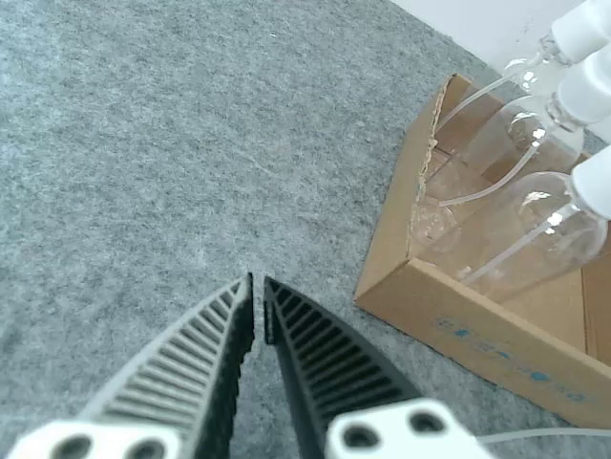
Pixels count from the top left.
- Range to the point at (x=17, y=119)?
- Estimated at 0.192 m.
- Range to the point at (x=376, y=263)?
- Estimated at 0.199 m.
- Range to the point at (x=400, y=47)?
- Estimated at 0.303 m.
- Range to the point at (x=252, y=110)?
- Estimated at 0.235 m.
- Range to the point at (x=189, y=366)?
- Estimated at 0.095 m.
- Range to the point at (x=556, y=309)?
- Estimated at 0.254 m.
